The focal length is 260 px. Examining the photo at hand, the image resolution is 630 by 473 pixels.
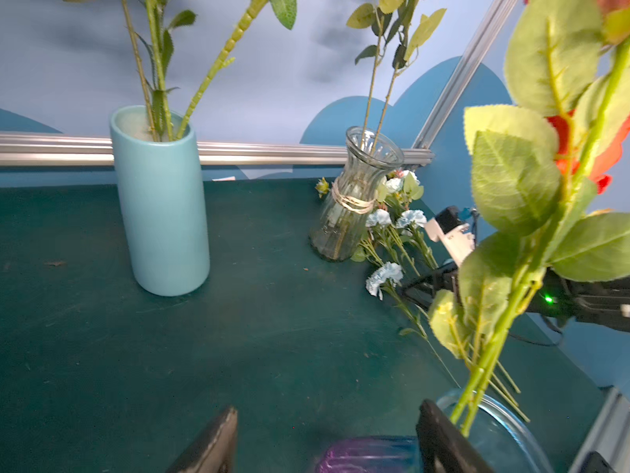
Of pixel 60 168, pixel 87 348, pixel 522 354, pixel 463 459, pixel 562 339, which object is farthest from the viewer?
pixel 562 339

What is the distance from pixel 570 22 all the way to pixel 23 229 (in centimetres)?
57.9

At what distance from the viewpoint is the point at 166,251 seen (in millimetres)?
321

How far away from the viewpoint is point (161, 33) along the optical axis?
0.822 ft

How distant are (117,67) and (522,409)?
0.810m

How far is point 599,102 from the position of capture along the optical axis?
12.9cm

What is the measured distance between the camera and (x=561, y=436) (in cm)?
40.9

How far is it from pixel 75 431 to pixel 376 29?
594 mm

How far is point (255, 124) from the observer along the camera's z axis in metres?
0.544

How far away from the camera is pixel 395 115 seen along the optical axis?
69.0 cm

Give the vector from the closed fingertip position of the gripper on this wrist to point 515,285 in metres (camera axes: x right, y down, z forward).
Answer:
(0.116, -0.029, 0.060)

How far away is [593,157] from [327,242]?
1.233ft

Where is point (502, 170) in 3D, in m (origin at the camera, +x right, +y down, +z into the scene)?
(0.099, -0.032, 0.137)

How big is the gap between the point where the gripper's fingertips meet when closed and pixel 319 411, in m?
0.287

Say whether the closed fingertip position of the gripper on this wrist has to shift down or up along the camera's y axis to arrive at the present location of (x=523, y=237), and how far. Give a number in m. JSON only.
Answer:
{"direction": "up", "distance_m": 0.056}

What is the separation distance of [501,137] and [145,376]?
39.2cm

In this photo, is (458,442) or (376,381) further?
(376,381)

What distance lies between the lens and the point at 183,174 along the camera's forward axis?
275 millimetres

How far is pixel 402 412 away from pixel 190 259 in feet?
1.159

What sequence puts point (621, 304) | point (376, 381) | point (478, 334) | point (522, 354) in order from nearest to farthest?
point (478, 334), point (621, 304), point (376, 381), point (522, 354)

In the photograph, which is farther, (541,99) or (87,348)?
(87,348)

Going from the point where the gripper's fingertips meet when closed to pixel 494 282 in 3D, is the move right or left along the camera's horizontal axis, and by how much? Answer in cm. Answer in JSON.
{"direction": "right", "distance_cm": 11.0}

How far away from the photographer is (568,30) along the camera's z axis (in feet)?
0.416

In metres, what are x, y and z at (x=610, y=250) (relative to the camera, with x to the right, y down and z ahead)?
(0.152, 0.007, 0.128)

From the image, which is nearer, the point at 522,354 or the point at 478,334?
the point at 478,334

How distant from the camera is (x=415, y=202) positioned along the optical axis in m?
0.756

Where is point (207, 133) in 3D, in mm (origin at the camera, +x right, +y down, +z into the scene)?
(-199, -178, 517)
